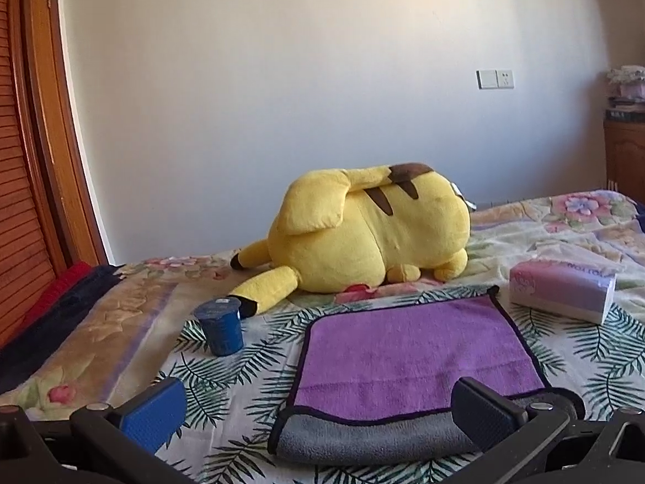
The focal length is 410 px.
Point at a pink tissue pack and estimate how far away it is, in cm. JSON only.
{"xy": [563, 287], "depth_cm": 50.6}
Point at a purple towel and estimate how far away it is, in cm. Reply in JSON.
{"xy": [405, 351], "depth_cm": 50.7}
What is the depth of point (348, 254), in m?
0.732
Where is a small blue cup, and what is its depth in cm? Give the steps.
Location: (222, 326)
Opposite edges: (217, 299), (217, 356)
Size in the image = 356 − 299 = 57 px
True size ≈ 8.3 cm
Distance from the camera = focal length × true size / size in the image = 410 × 8.3 / 57 = 59.7 cm
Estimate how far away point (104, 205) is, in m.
1.804
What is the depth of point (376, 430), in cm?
37.5
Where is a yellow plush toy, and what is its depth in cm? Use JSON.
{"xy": [372, 229], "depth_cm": 74.9}
